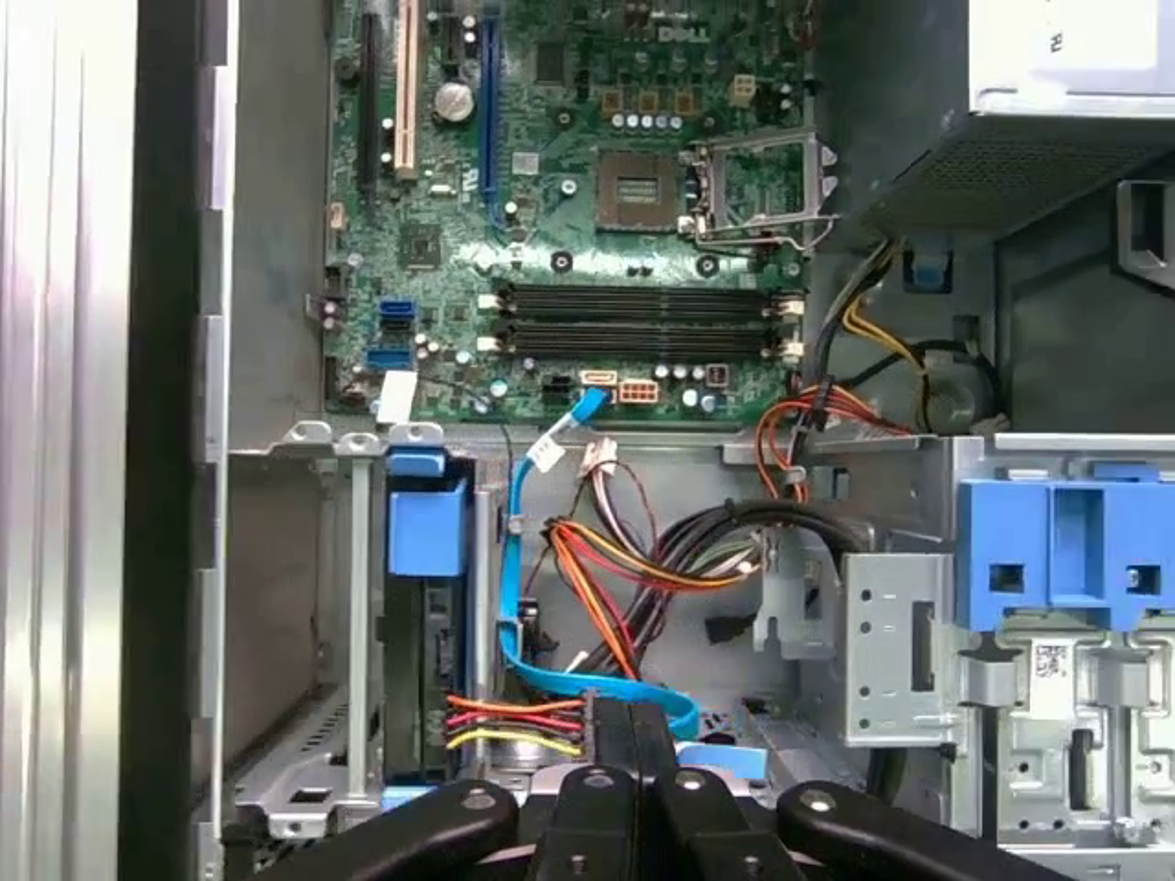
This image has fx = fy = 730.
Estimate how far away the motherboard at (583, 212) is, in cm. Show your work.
Real span ≈ 24.8 cm
Edge pixels: (327, 212), (819, 212)
Span in pixels = 819 − 327 = 492 px
Depth = focal length × real span ÷ span in pixels = 730 × 24.8 ÷ 492 = 36.8 cm
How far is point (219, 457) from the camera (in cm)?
22.0
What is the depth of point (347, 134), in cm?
37.4
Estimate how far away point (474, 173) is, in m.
0.38
